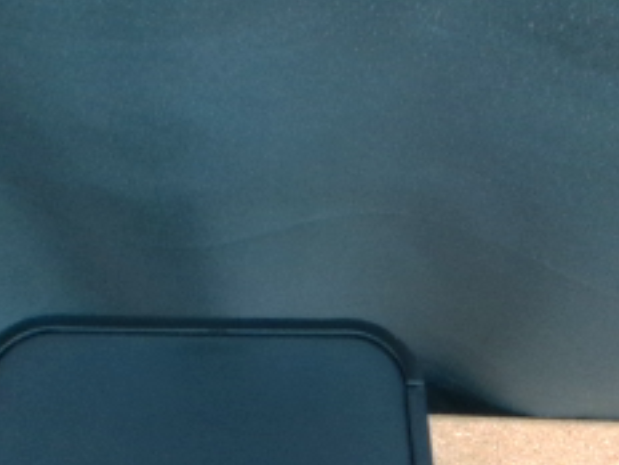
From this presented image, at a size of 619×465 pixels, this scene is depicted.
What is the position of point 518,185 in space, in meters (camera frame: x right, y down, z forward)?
(0.087, -0.019, 0.342)

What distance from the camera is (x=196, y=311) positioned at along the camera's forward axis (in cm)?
43.8

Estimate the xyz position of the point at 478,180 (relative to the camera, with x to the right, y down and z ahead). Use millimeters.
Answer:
(72, -22, 347)

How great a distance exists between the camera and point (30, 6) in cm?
25.5

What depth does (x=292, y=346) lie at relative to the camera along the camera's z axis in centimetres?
22.4

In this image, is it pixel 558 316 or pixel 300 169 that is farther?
pixel 558 316

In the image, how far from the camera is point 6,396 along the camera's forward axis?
0.691 feet

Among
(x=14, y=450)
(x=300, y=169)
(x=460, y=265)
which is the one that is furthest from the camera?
(x=460, y=265)

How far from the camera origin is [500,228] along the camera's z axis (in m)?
0.37

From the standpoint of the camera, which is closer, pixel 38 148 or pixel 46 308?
pixel 38 148

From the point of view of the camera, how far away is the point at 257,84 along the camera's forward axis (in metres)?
0.29

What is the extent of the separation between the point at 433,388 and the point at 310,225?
0.23 metres

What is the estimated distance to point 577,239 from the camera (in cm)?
36.0

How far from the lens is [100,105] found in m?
0.29

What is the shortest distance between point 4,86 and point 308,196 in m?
0.13

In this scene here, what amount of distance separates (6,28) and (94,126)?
0.05m

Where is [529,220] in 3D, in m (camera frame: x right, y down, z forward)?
(0.096, -0.005, 0.360)

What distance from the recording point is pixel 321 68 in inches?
11.40

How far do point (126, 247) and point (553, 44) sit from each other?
8.39 inches

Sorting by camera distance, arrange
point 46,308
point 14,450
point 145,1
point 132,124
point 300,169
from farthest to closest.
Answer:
point 46,308 → point 300,169 → point 132,124 → point 145,1 → point 14,450

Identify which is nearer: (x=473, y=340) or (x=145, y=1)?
(x=145, y=1)

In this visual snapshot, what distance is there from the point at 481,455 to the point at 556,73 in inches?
12.53

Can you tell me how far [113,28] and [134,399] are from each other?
4.71 inches
